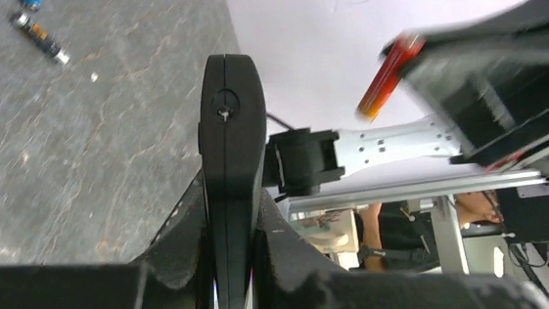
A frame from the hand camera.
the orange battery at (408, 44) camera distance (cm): 15.8
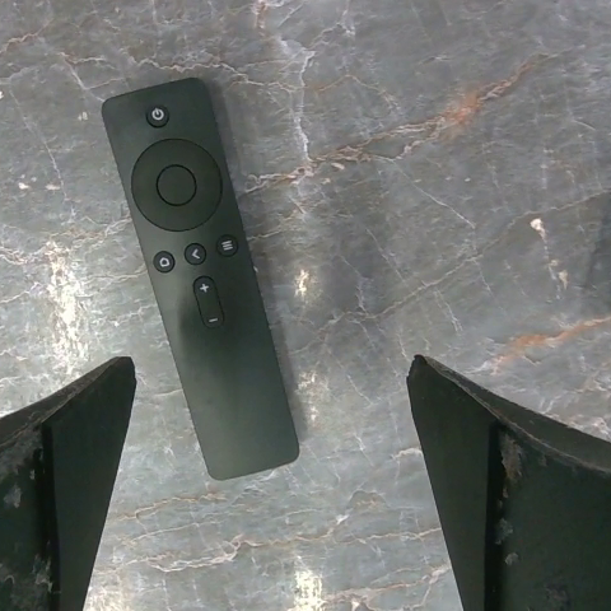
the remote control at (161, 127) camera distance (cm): 17.4
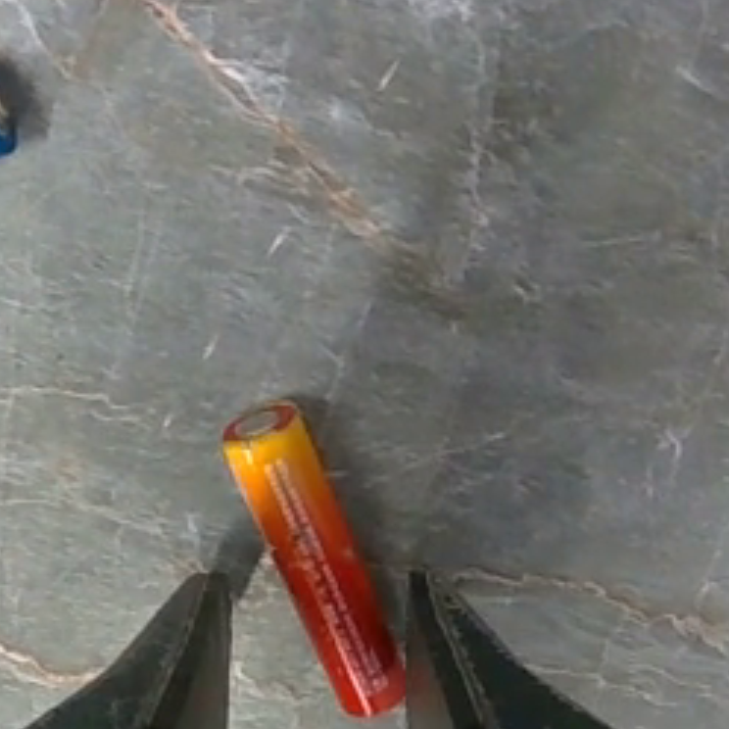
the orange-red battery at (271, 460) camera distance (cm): 13.6
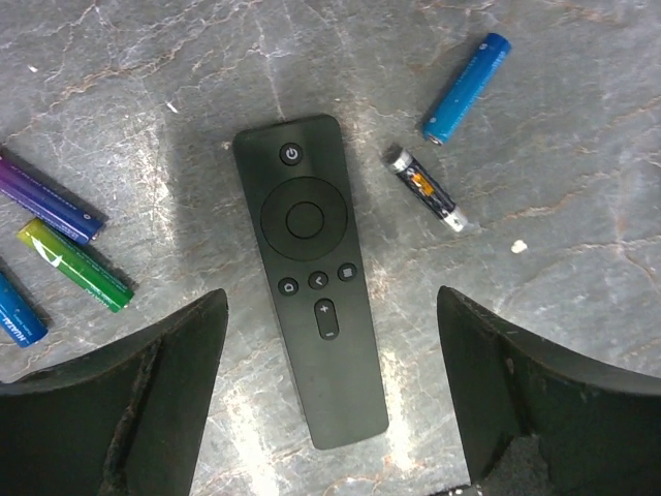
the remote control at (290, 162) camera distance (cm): 13.9
